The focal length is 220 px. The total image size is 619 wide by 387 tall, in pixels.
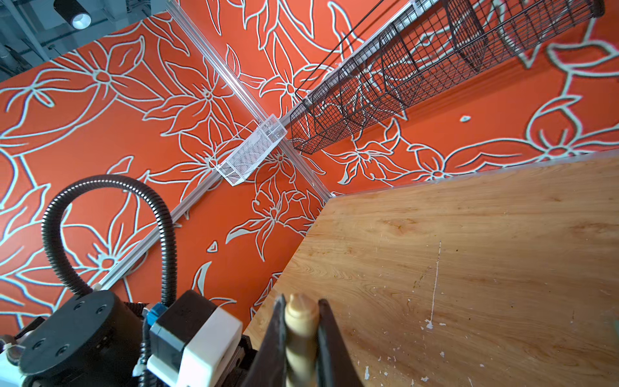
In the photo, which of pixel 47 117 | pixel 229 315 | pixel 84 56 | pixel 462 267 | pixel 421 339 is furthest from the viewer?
pixel 84 56

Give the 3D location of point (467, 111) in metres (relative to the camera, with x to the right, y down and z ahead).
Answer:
(0.377, -0.161, 0.493)

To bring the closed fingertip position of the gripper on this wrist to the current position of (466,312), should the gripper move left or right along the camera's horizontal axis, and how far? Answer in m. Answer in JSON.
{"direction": "right", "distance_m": 0.273}

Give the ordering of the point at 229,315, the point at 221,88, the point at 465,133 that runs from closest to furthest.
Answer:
the point at 229,315 < the point at 465,133 < the point at 221,88

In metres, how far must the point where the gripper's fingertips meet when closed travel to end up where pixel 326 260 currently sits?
0.643

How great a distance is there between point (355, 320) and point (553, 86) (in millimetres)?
567

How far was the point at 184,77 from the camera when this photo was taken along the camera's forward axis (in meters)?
0.798

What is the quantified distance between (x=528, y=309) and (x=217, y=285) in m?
0.783

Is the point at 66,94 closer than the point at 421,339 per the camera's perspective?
No

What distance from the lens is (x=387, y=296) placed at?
47.6 cm

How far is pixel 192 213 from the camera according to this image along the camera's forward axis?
746mm

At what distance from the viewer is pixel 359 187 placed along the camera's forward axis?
0.892 meters

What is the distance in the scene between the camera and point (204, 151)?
801 millimetres

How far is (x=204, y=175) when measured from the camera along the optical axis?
0.787m

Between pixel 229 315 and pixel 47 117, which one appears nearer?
pixel 229 315

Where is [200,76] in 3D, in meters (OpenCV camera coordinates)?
(-0.390, -0.397, 0.829)

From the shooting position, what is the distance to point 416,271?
46.9cm

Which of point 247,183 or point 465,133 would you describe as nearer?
point 465,133

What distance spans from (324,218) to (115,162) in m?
0.737

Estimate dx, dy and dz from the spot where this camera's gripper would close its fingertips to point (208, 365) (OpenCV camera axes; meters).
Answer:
(-0.051, 0.041, 0.024)

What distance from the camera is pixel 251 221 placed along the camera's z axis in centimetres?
85.6

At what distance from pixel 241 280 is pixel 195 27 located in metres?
0.905

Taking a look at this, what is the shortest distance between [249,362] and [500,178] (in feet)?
1.958

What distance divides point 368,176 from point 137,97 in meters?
0.828

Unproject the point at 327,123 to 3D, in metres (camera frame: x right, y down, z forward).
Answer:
(0.085, -0.205, 0.743)

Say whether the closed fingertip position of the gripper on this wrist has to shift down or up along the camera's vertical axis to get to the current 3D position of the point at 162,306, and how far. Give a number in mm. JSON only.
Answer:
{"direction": "down", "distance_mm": 27}

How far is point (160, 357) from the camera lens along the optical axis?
133 millimetres
